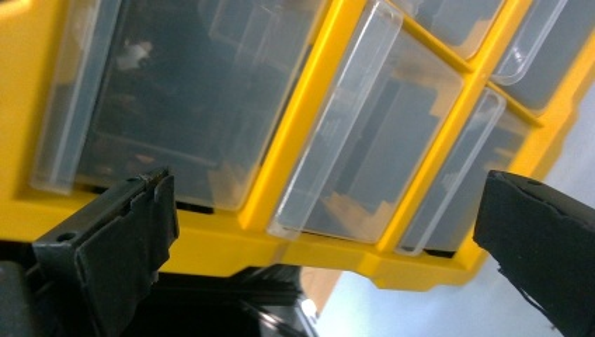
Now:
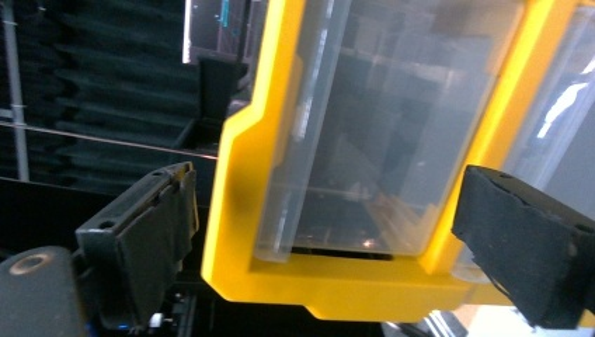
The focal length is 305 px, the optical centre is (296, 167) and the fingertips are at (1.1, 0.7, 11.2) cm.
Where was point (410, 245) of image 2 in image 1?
[232, 200]
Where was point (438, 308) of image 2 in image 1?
[250, 263]
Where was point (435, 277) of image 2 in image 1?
[249, 232]
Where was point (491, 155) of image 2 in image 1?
[297, 122]
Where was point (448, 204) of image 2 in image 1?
[264, 166]
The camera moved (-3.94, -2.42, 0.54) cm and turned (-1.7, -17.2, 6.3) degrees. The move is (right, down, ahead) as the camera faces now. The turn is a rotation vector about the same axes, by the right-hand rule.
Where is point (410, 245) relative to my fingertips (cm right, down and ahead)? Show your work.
Same point in image 1: (232, 200)
Lens distortion: small
Without the rotation = (232, 200) rotated by (1.7, 17.2, -6.3) degrees = (328, 192)
Disparity in x = 328 - 410 = -82 px
Pixels from centre = 328 - 296 = 32 px
Depth = (focal length * move right - pixels from centre * move ahead) / disparity = (305 * (-3.94) - 32 * 0.54) / (-82) = (-1201.7 - 17.28) / (-82) = -1218.98 / (-82) = 14.9 cm
Right of the camera = (x - centre x) * depth / focal length = (410 - 296) * 14.9 / 305 = 5.6 cm
Down from the camera = (y - centre y) * depth / focal length = (245 - 167) * 14.9 / 305 = 3.8 cm
From the fingertips = (right, down, depth) - fingertips = (5.6, 3.8, 14.9) - (1.1, 0.7, 11.2) = (4.5, 3.1, 3.7) cm
Between the fingers? no
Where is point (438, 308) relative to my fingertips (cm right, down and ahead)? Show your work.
Same point in image 1: (250, 263)
Lens distortion: small
Without the rotation = (250, 263) rotated by (1.7, 17.2, -6.3) degrees = (352, 253)
Disparity in x = 352 - 438 = -86 px
Pixels from centre = 352 - 296 = 56 px
Depth = (focal length * move right - pixels from centre * move ahead) / disparity = (305 * (-3.94) - 56 * 0.54) / (-86) = (-1201.7 - 30.24) / (-86) = -1231.94 / (-86) = 14.3 cm
Right of the camera = (x - centre x) * depth / focal length = (438 - 296) * 14.3 / 305 = 6.7 cm
Down from the camera = (y - centre y) * depth / focal length = (308 - 167) * 14.3 / 305 = 6.6 cm
From the fingertips = (right, down, depth) - fingertips = (6.7, 6.6, 14.3) - (1.1, 0.7, 11.2) = (5.6, 5.9, 3.1) cm
Between the fingers? no
